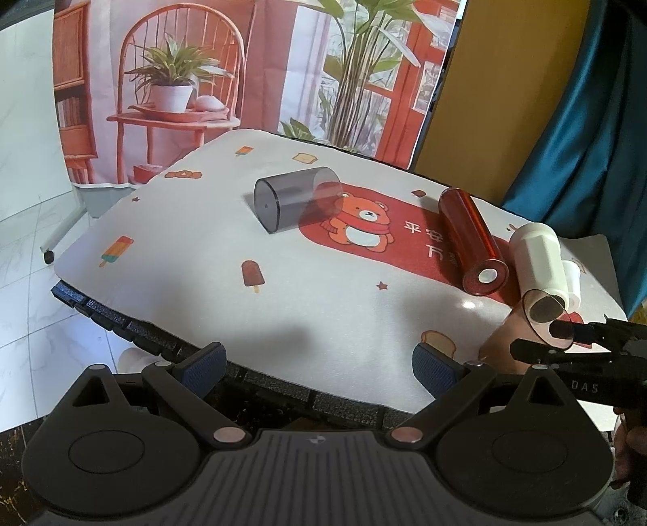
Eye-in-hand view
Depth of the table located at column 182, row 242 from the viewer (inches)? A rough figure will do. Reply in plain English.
13 inches.

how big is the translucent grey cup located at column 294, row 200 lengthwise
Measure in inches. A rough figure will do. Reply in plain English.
close to 4 inches

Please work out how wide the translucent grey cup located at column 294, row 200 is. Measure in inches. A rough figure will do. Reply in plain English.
Probably around 3 inches.

